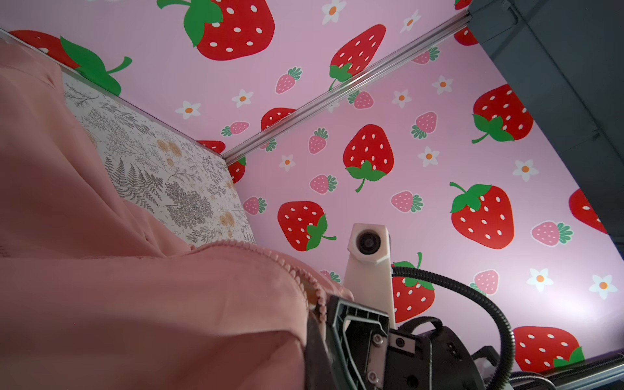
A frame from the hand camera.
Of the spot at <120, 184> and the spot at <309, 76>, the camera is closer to the spot at <120, 184>.
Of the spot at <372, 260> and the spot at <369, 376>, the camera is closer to the spot at <369, 376>.
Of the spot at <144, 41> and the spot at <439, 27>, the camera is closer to the spot at <144, 41>.
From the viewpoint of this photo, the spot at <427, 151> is 69.9 cm away.
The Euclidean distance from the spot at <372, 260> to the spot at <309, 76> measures 62.9 cm.
